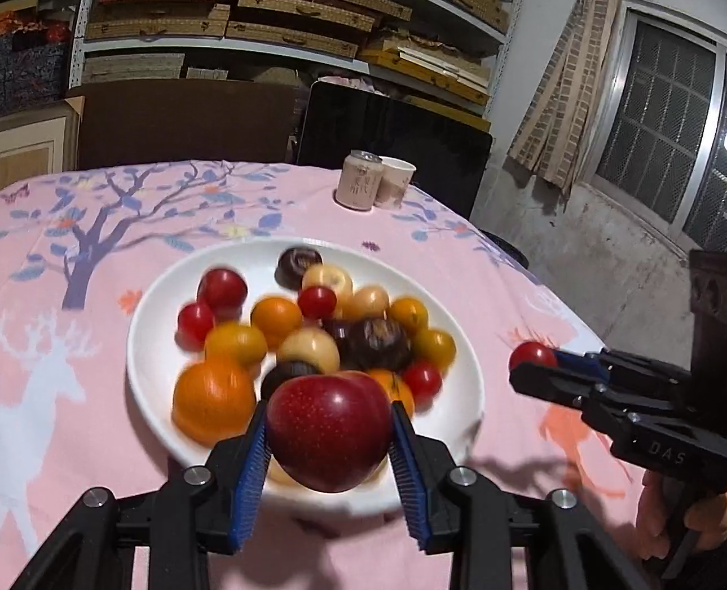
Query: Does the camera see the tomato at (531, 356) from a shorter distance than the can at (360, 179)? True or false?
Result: True
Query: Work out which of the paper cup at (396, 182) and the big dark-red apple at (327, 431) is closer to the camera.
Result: The big dark-red apple
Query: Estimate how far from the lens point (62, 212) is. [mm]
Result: 321 mm
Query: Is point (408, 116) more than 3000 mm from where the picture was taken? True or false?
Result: False
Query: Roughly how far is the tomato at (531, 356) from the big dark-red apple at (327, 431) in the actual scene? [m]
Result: 0.138 m
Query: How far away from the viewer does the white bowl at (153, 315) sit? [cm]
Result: 20.8 cm
